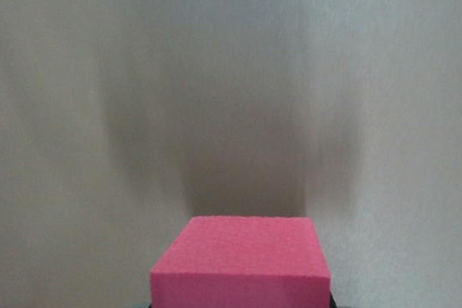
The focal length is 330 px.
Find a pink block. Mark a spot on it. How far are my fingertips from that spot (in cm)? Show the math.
Where the fingertips would meet: at (249, 298), depth: about 16.4 cm
Pink block: at (239, 287), depth: about 10.6 cm
Ahead = object depth - fingertip depth = 10.6 - 16.4 = -5.8 cm
Right of the fingertips: about 0.1 cm
Down from the fingertips: about -2.6 cm
Distance = sqrt(ahead^2 + right^2 + down^2) = sqrt((-5.8)^2 + 0.1^2 + (-2.6)^2) = 6.4 cm
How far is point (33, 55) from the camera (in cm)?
19.5
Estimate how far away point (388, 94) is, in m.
0.177
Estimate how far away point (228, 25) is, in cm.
18.0
